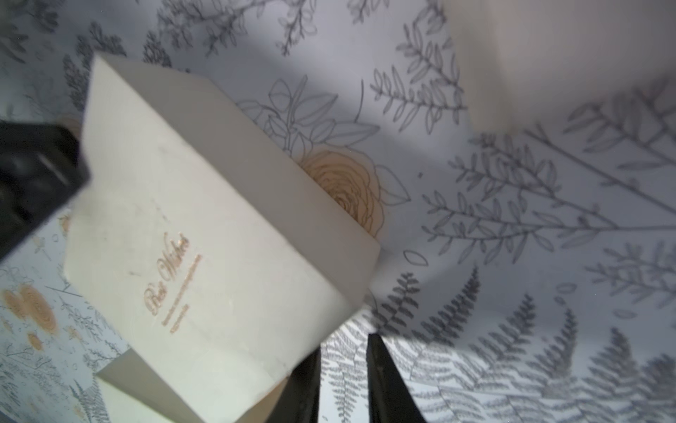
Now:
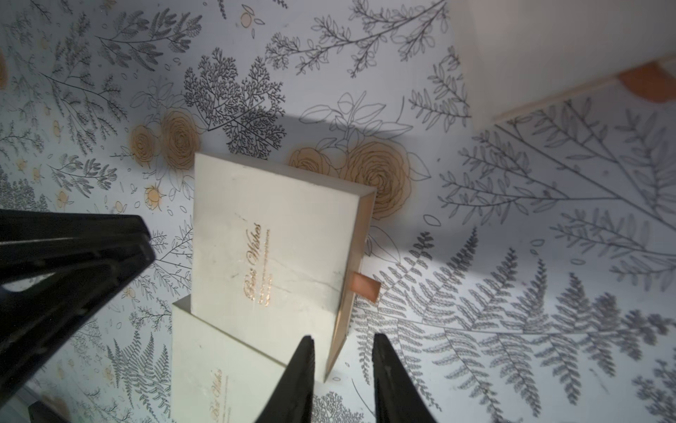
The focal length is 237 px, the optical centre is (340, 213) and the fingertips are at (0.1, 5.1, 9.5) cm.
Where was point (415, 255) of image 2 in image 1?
[396, 301]
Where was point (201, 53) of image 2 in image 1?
[76, 32]
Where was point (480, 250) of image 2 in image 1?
[483, 297]
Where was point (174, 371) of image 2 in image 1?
out of view
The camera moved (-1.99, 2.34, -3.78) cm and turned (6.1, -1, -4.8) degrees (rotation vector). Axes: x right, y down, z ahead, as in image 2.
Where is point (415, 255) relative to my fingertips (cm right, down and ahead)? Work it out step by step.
Match in image 1: (396, 301)
Lens distortion: small
With the camera's turn undone = (396, 301) rotated by (-6.1, 1, 4.8) degrees = (394, 336)
Parallax in y = 336 - 255 = 81 px
Pixels from centre = 336 - 213 = 123 px
Depth = (focal length * move down - pixels from centre * move ahead) / parallax = (237 * 2.34 - 123 * (-3.78)) / 81 = (554.58 - (-464.94)) / 81 = 1019.52 / 81 = 12.6 cm
Right of the camera = (x - centre x) * depth / focal length = (415 - 340) * 12.6 / 237 = 4.0 cm
Down from the camera = (y - centre y) * depth / focal length = (255 - 213) * 12.6 / 237 = 2.2 cm
From the fingertips = (right, down, depth) - fingertips = (4.0, 2.2, 12.6) - (0.1, 5.1, 9.5) = (3.9, -2.9, 3.1) cm
Is that point where the fingertips would close? no
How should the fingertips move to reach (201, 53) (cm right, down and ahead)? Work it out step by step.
Match in image 1: (76, 32)
Lens distortion: small
With the camera's turn undone = (76, 32) rotated by (-6.1, 1, 4.8) degrees = (117, 53)
Parallax in x = 117 - 201 = -84 px
Pixels from centre = 117 - 340 = -223 px
Depth = (focal length * move right - pixels from centre * move ahead) / parallax = (237 * (-1.99) - (-223) * (-3.78)) / (-84) = (-471.63 - 842.94) / (-84) = -1314.57 / (-84) = 15.6 cm
Right of the camera ≈ -9.1 cm
Down from the camera ≈ -9.8 cm
From the fingertips = (right, down, depth) - fingertips = (-9.1, -9.8, 15.6) - (0.1, 5.1, 9.5) = (-9.2, -14.9, 6.1) cm
Is that point where the fingertips would close? no
